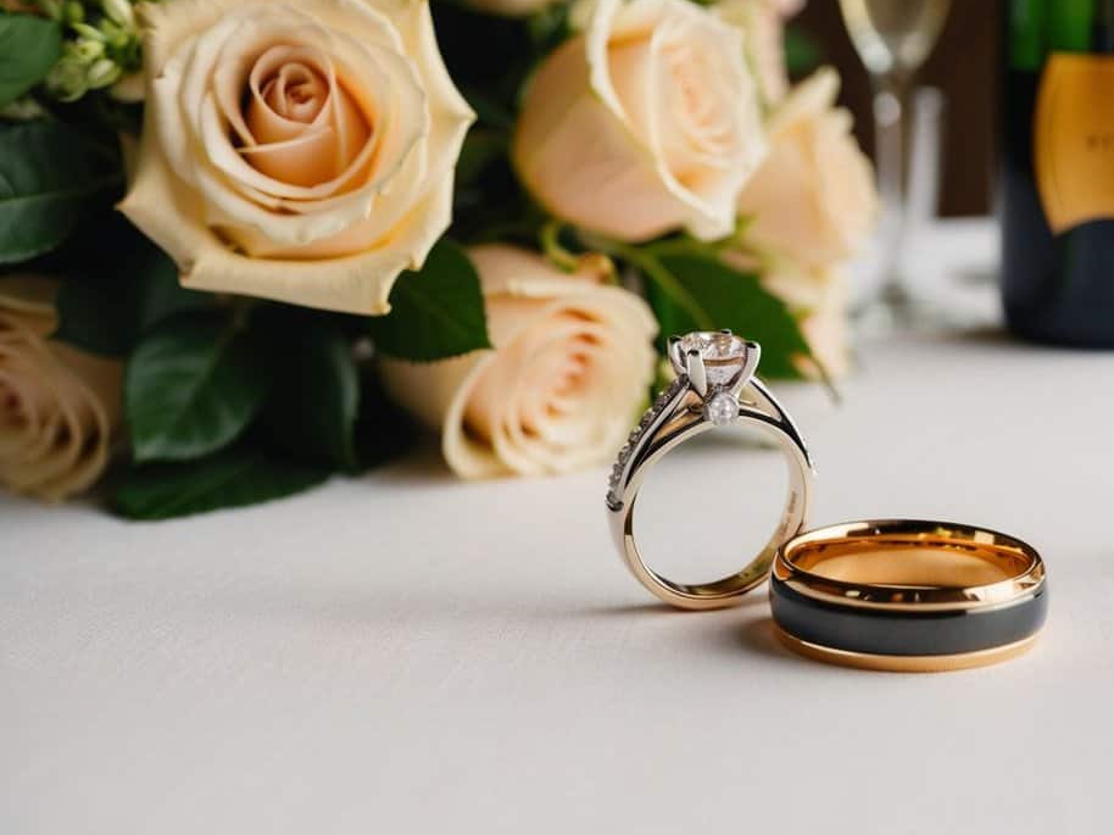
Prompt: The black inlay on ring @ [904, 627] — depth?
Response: About 20.9 centimeters from the camera.

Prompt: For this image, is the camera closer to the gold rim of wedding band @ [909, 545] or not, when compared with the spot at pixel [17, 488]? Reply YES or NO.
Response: YES

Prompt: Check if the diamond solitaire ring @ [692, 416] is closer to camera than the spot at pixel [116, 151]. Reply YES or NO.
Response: YES

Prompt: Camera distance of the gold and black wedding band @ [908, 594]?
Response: Its depth is about 20.8 centimeters.

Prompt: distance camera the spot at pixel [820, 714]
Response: The depth is 20.3 centimeters.

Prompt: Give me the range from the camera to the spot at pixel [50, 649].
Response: Roughly 22.2 centimeters from the viewpoint.

